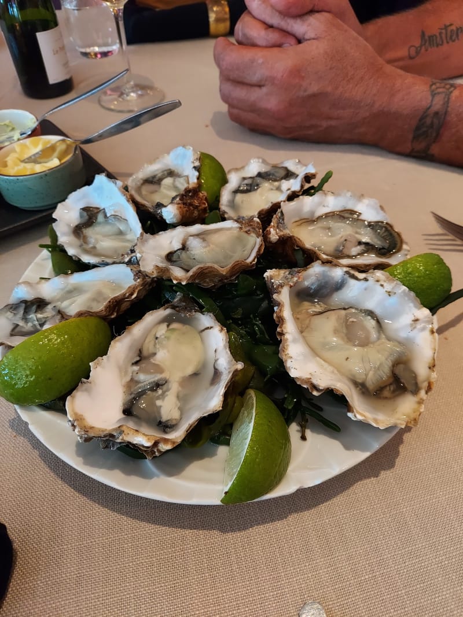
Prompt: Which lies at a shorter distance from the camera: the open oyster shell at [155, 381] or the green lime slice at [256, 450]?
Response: the green lime slice

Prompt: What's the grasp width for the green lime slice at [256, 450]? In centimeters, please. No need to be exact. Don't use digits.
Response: three centimetres

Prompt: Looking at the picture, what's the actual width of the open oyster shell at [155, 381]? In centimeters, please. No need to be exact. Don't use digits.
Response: seven centimetres

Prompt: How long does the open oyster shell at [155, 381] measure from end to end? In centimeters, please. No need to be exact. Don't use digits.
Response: eleven centimetres

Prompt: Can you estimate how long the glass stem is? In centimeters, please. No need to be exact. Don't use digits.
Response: ten centimetres

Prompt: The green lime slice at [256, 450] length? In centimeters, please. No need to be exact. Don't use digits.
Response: six centimetres

